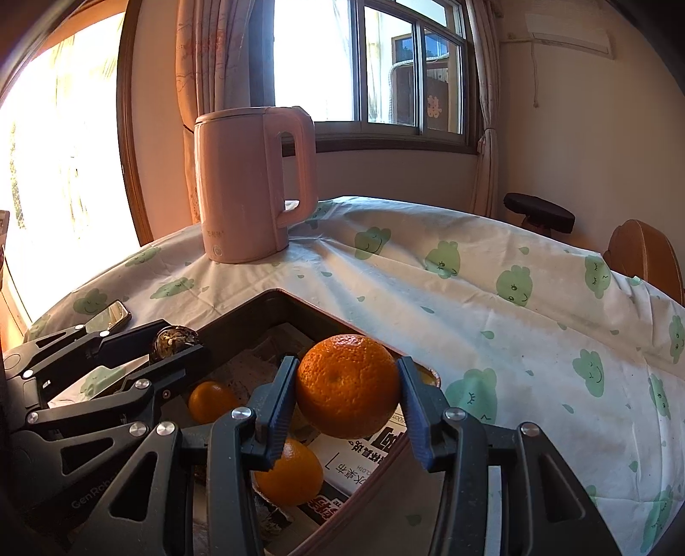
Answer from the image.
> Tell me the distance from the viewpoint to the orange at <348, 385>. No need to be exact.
0.09 m
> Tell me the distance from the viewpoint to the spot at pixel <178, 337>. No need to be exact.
0.12 m
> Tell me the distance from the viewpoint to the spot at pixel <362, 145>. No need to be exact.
1.19 m
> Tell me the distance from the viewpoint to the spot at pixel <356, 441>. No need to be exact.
0.14 m
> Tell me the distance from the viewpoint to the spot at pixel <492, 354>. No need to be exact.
0.19 m
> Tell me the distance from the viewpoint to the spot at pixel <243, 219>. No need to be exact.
0.32 m
